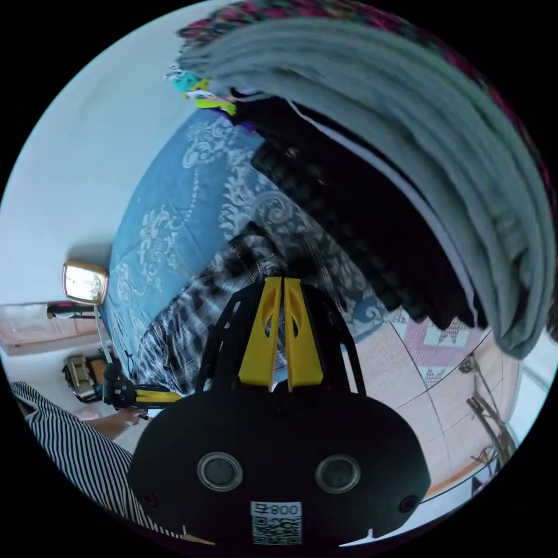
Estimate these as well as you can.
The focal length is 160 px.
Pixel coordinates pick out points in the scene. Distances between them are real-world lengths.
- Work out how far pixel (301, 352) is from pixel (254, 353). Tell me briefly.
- About 0.021 meters, straight-line.
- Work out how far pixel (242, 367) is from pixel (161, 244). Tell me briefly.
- About 0.455 meters, straight-line.
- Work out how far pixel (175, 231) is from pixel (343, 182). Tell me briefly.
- About 0.388 meters, straight-line.
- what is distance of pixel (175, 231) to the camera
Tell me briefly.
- Pixel (175, 231) sits about 0.345 meters away.
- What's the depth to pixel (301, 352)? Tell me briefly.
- 0.069 meters.
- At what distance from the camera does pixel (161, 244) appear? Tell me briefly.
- Approximately 0.371 meters.
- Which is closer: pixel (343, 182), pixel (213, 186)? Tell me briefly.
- That would be pixel (343, 182).
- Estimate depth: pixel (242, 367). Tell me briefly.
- Depth: 0.062 meters.
